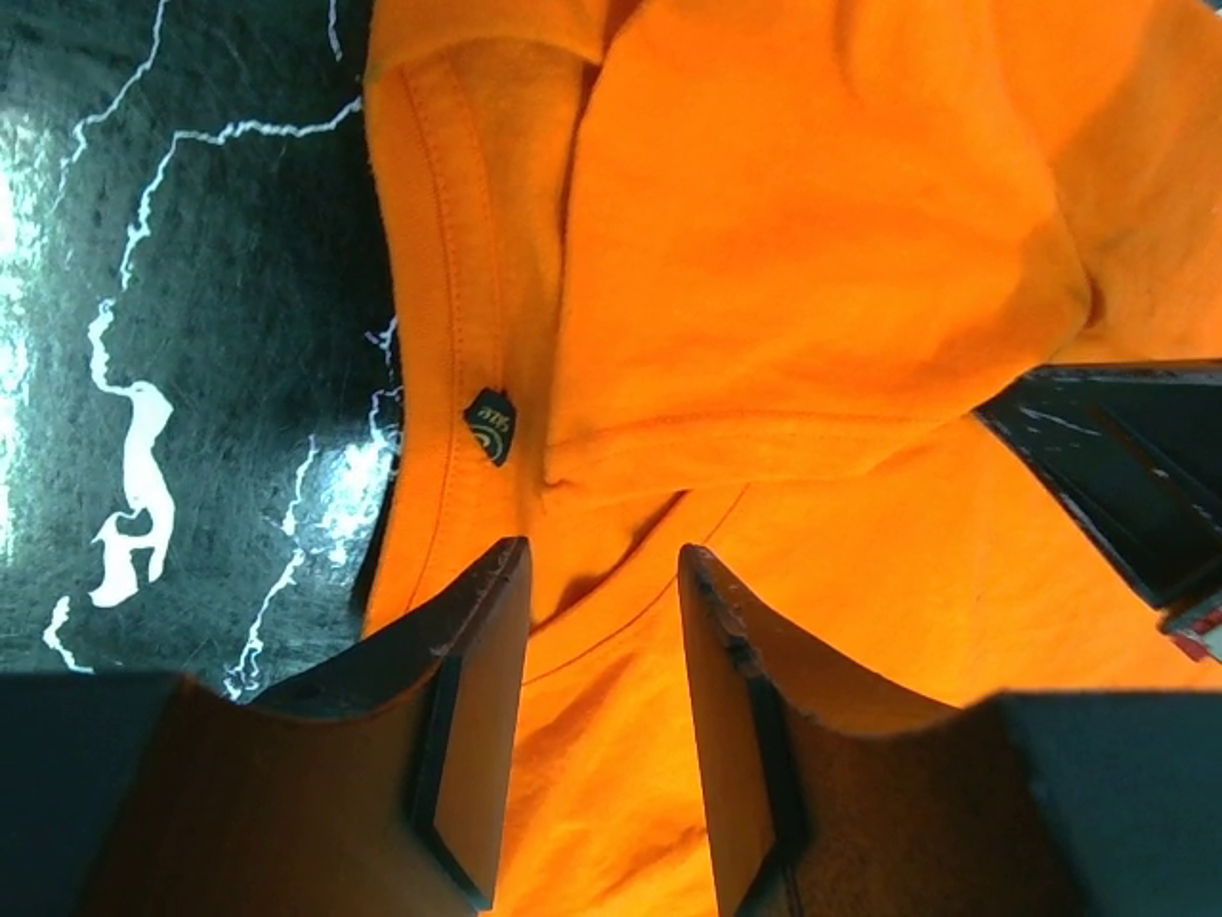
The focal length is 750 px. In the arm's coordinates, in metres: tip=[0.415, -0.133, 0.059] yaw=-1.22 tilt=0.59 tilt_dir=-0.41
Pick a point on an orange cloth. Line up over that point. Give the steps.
Orange cloth: pixel (745, 243)
Going straight down, the gripper lands at: (551, 496)
Error right in the image ≈ 0.053 m
Error up in the image ≈ 0.054 m
Image right, in the arm's axes = (cos(yaw), sin(yaw)) = (cos(-1.22), sin(-1.22)) = (0.344, -0.939)
Image up, in the arm's axes = (-sin(yaw), cos(yaw)) = (0.939, 0.344)
Move = error right * image right + error up * image up = 0.053 * (0.344, -0.939) + 0.054 * (0.939, 0.344) = (0.069, -0.031) m
Target = tip + move = (0.415, -0.133) + (0.069, -0.031) = (0.484, -0.164) m
Length of the move = sqrt(0.069^2 + (-0.031)^2) = 0.076 m
Lined up before moving (within 0.02 m)? 0.076 >= 0.02, so no
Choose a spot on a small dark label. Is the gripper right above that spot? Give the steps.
Small dark label: pixel (489, 415)
Going straight down, the gripper lands at: (551, 496)
Error right in the image ≈ -0.011 m
Error up in the image ≈ 0.019 m
Image right, in the arm's axes = (cos(yaw), sin(yaw)) = (cos(-1.22), sin(-1.22)) = (0.344, -0.939)
Image up, in the arm's axes = (-sin(yaw), cos(yaw)) = (0.939, 0.344)
Move = error right * image right + error up * image up = -0.011 * (0.344, -0.939) + 0.019 * (0.939, 0.344) = (0.014, 0.017) m
Target = tip + move = (0.415, -0.133) + (0.014, 0.017) = (0.429, -0.116) m
Length of the move = sqrt(0.014^2 + 0.017^2) = 0.022 m
Lined up (within 0.02 m)? 0.022 >= 0.02, so no
